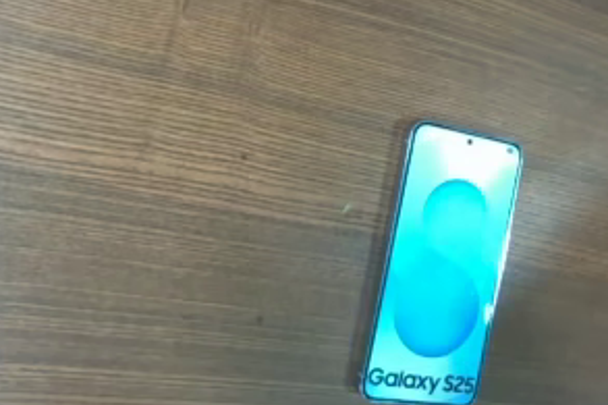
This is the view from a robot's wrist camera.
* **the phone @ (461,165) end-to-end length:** 14.5 centimeters.
